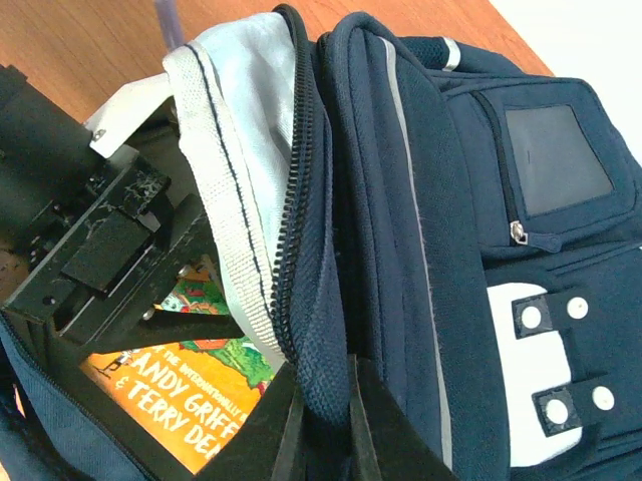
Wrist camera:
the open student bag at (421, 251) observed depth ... 169 mm
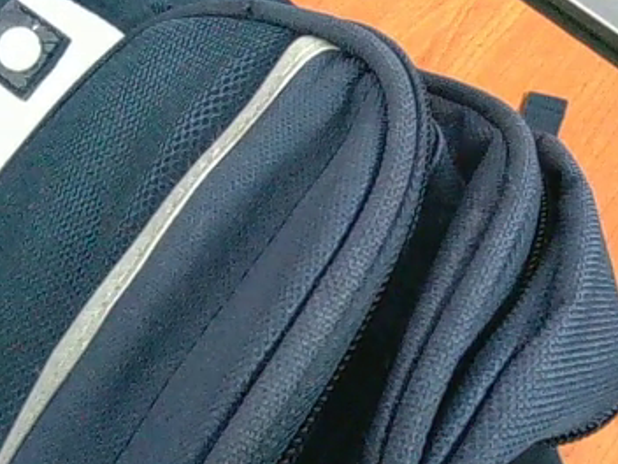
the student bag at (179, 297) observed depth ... 123 mm
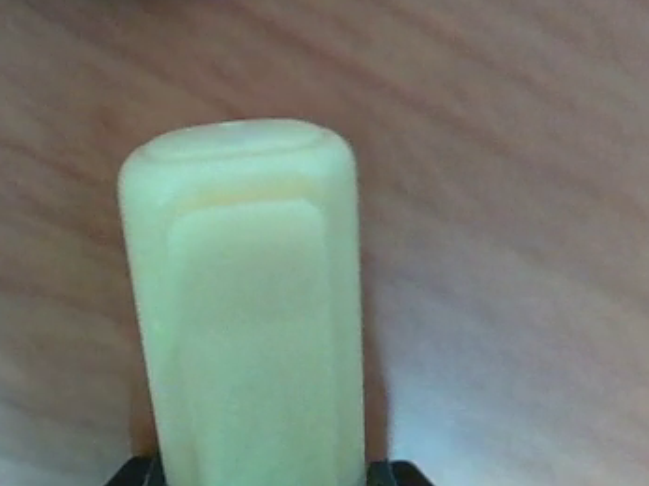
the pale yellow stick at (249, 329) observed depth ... 77 mm
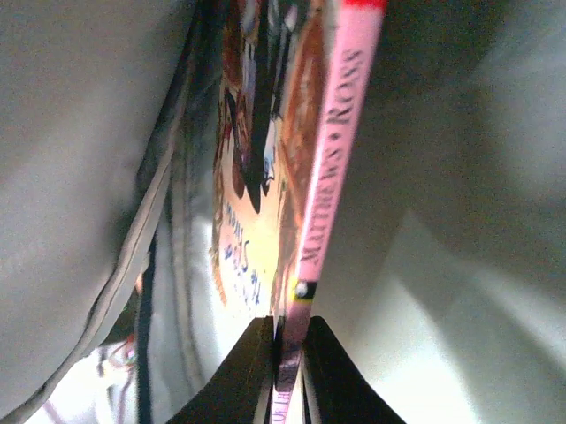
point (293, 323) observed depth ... 73 mm
